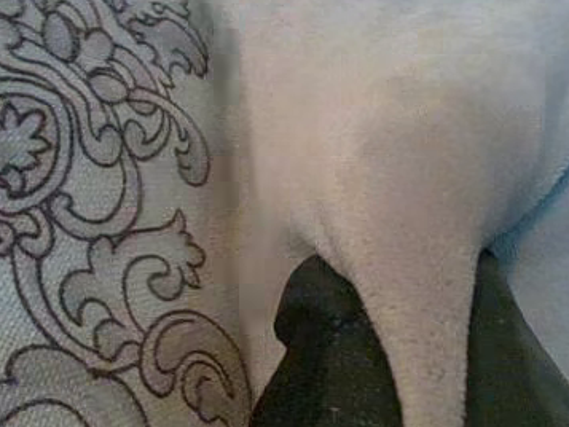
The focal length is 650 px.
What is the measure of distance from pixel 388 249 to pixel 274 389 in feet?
0.063

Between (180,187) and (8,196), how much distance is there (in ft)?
0.118

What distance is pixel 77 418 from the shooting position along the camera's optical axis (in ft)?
0.338

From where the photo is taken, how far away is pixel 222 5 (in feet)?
0.600

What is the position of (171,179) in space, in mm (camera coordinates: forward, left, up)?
(141, 24, 7)

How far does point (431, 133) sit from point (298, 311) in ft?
0.098

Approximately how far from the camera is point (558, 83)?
0.110 m

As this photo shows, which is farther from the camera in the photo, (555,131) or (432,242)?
(555,131)

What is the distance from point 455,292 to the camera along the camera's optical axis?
0.069 meters

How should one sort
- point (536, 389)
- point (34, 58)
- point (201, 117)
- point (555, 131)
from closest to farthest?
point (536, 389), point (555, 131), point (34, 58), point (201, 117)

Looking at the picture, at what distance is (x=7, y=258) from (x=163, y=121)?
1.89 inches

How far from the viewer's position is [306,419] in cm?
6.1

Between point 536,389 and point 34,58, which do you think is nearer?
point 536,389

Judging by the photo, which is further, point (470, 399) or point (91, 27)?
point (91, 27)

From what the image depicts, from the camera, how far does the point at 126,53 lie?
14.8cm

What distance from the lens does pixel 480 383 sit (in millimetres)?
63

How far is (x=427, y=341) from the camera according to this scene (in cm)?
6.6

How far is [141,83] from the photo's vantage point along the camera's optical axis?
0.480 ft

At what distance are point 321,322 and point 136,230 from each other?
0.226ft

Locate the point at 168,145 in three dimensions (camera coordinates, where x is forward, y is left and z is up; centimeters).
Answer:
(14.4, 2.5, 1.4)

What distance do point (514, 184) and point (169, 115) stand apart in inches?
3.24

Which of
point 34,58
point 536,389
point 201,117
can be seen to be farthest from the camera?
point 201,117

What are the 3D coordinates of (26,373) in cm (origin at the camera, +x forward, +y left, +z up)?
(10.2, 3.9, -2.4)
